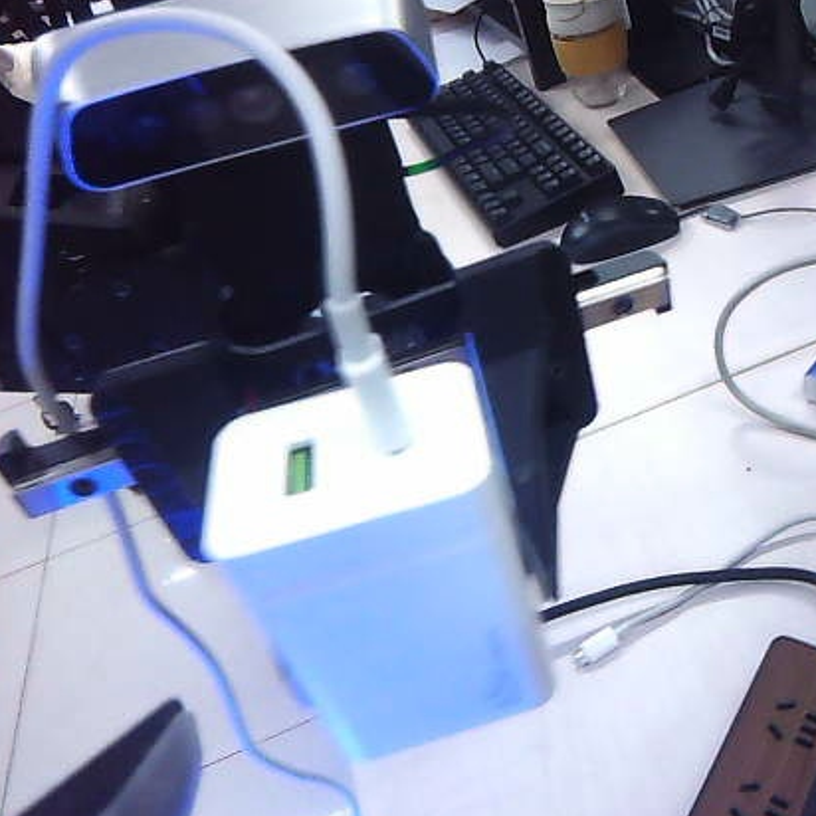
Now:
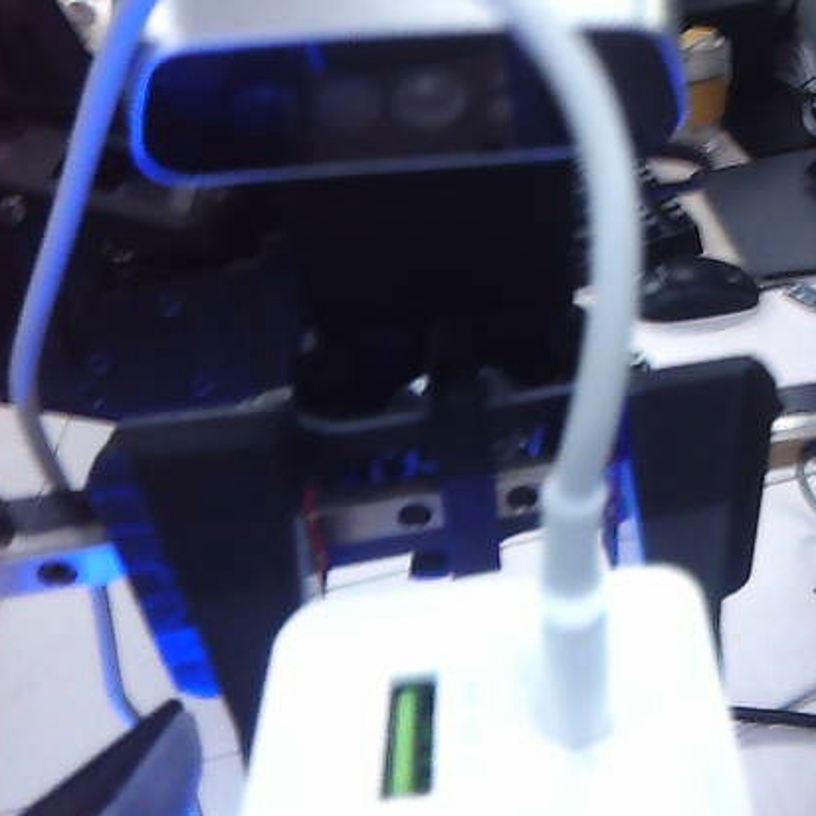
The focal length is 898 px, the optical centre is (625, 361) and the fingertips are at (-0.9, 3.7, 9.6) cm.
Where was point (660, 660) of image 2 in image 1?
[450, 417]
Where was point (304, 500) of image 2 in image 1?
[248, 404]
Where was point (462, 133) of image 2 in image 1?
[286, 123]
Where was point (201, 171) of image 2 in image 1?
[118, 183]
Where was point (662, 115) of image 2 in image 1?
[424, 86]
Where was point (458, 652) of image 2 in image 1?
[324, 427]
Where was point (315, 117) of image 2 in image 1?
[185, 130]
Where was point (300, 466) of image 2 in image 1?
[240, 382]
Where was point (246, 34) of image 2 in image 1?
[127, 85]
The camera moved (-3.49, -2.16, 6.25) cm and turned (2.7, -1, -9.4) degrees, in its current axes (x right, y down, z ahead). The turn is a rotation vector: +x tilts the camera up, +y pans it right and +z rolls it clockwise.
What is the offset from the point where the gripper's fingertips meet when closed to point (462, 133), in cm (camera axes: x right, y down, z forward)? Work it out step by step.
In image 1: (286, 123)
Lens distortion: small
Without the rotation = (286, 123) rotated by (-2.7, 1, 9.4) degrees = (347, 119)
Parallax in x = 347 − 462 = -115 px
Pixels from centre = 347 − 625 = -278 px
Depth = (focal length × move right − pixels from centre × move ahead) ÷ parallax = (898 × (-3.49) − (-278) × 6.25) ÷ (-115) = (-3134.02 − (-1737.5)) ÷ (-115) = -1396.52 ÷ (-115) = 12.1 cm
Right of the camera = (x − centre x) × depth ÷ focal length = (462 − 625) × 12.1 ÷ 898 = -2.2 cm
Down from the camera = (y − centre y) × depth ÷ focal length = (133 − 361) × 12.1 ÷ 898 = -3.1 cm
Offset = (right, down, depth) − fingertips = (-2.2, -3.1, 12.1) − (-0.9, 3.7, 9.6) = (-1.3, -6.8, 2.5) cm
If I closed now, would that point be between the fingertips? no
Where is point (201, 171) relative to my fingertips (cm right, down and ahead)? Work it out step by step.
In image 1: (118, 183)
Lens distortion: small
Without the rotation = (118, 183) rotated by (-2.7, 1, 9.4) degrees = (175, 151)
Parallax in x = 175 − 201 = -26 px
Pixels from centre = 175 − 625 = -450 px
Depth = (focal length × move right − pixels from centre × move ahead) ÷ parallax = (898 × (-3.49) − (-450) × 6.25) ÷ (-26) = (-3134.02 − (-2812.5)) ÷ (-26) = -321.52 ÷ (-26) = 12.4 cm
Right of the camera = (x − centre x) × depth ÷ focal length = (201 − 625) × 12.4 ÷ 898 = -5.9 cm
Down from the camera = (y − centre y) × depth ÷ focal length = (171 − 361) × 12.4 ÷ 898 = -2.6 cm
Offset = (right, down, depth) − fingertips = (-5.9, -2.6, 12.4) − (-0.9, 3.7, 9.6) = (-5.0, -6.3, 2.8) cm
If I closed now, would that point be between the fingertips? no
